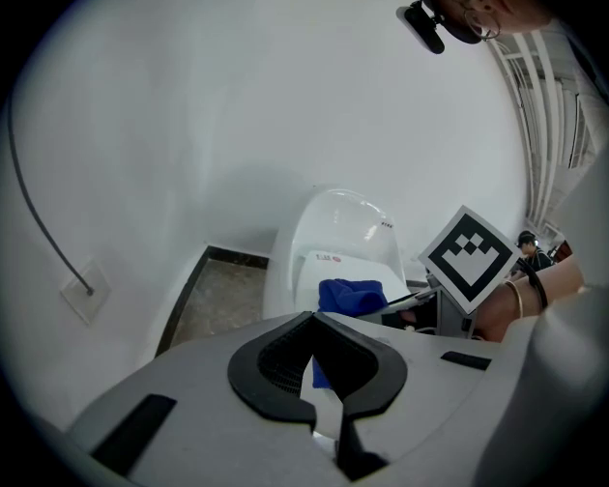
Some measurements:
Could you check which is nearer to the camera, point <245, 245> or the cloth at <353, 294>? the cloth at <353, 294>
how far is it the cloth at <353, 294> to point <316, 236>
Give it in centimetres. about 21.9 centimetres
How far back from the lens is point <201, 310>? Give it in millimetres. about 538 millimetres
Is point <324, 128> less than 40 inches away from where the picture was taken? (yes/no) yes
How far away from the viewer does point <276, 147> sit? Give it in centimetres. about 53.2 centimetres
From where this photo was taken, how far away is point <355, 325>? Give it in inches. about 3.4 inches
